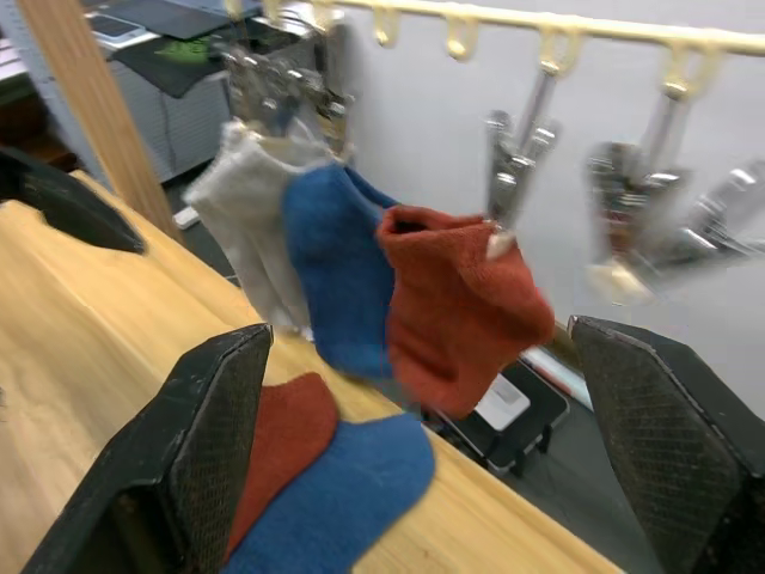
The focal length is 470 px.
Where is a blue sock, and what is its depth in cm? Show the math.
Position in the image: (373, 472)
Opposite edges: (298, 477), (373, 543)
Apparent size = sqrt((373 - 298)^2 + (543 - 477)^2) = 100 px
Real size ≈ 6.5 cm
Depth = focal length * real size / apparent size = 470 * 6.5 / 100 = 30.6 cm
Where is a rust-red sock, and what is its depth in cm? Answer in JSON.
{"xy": [291, 455], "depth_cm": 32.5}
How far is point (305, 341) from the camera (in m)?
0.399
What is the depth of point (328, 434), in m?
0.334
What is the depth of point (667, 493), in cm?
7.0
